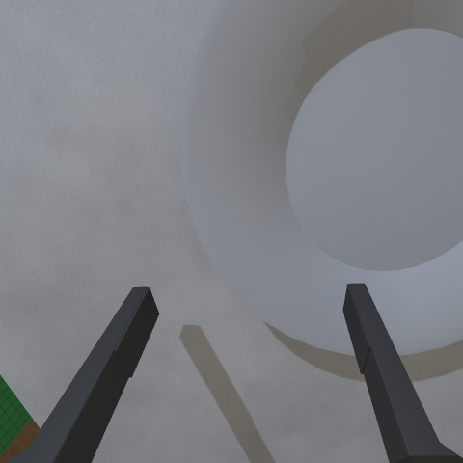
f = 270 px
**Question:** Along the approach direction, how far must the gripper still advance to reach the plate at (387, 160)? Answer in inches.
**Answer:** 1.0 inches.

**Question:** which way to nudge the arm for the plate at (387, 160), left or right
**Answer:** Right.

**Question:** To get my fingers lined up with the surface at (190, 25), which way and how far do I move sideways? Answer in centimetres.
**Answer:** Left 1.7 centimetres.

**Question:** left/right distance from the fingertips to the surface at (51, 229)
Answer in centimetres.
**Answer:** Left 7.5 centimetres.

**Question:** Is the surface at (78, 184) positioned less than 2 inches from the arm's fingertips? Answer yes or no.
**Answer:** No.

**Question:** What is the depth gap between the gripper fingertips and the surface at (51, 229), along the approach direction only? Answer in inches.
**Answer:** 0.6 inches.

